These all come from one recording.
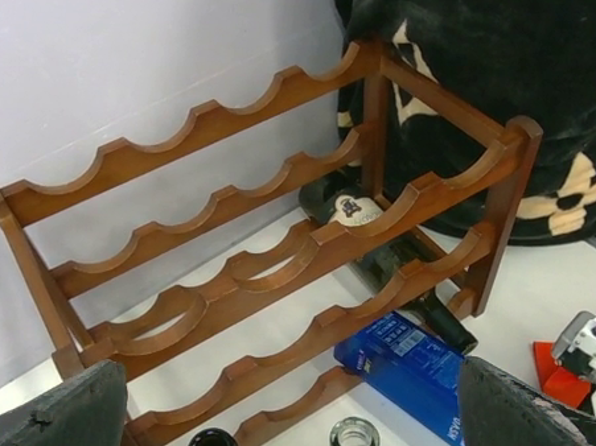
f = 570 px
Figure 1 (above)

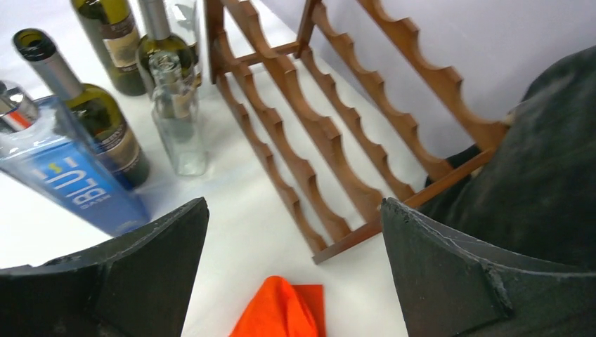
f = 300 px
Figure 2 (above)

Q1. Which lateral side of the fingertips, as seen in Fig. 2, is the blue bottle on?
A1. Left.

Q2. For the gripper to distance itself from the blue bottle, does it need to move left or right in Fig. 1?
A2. Left.

